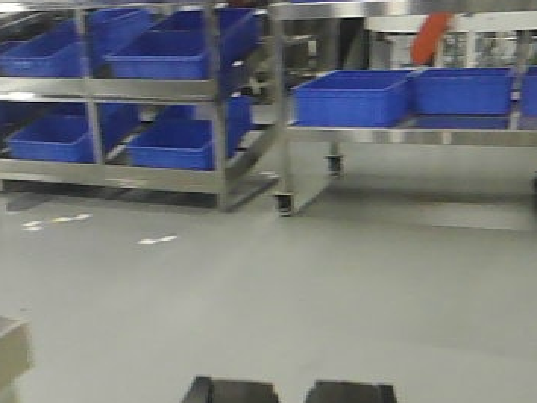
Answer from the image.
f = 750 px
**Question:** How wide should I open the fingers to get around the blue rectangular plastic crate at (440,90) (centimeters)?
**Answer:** The blue rectangular plastic crate at (440,90) is approximately 18.6 cm in width.

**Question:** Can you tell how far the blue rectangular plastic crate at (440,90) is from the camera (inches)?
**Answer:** The depth of the blue rectangular plastic crate at (440,90) is 122.4 in.

